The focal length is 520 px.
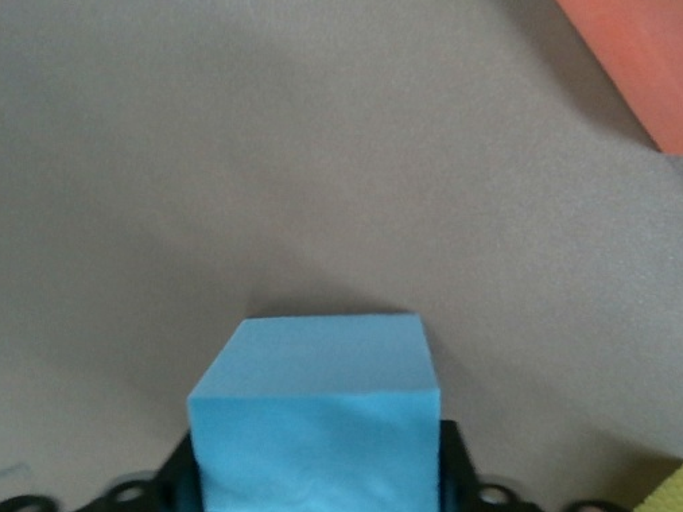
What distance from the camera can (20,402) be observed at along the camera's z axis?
19.1cm

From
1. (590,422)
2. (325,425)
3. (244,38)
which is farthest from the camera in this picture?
(590,422)

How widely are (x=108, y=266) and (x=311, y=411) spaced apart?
0.317 ft

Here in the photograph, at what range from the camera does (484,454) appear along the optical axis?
18.5 centimetres

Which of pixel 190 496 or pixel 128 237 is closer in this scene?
pixel 190 496

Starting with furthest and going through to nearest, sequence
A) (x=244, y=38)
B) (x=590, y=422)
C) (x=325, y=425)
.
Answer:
(x=590, y=422) → (x=244, y=38) → (x=325, y=425)

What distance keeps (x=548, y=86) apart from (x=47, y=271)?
0.174 m

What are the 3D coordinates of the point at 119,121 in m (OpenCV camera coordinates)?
(-0.070, -0.042, 0.168)

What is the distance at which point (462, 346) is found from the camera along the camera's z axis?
17.7 centimetres

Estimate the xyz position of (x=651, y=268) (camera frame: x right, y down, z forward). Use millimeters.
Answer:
(102, 4, 168)

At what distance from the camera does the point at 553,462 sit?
7.27 inches

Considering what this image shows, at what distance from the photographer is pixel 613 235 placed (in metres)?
0.167

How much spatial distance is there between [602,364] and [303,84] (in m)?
0.137

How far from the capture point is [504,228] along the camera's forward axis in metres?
0.168

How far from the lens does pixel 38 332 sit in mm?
185

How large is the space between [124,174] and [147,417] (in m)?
0.087

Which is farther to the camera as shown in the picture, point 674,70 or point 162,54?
point 162,54

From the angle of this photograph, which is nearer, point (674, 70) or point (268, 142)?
point (674, 70)

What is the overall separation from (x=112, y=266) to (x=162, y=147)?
4.4 cm

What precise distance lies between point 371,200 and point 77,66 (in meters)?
0.101

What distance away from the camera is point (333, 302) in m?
0.177

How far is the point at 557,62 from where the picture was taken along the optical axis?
0.156 metres

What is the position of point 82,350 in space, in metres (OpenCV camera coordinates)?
(-0.091, 0.034, 0.185)
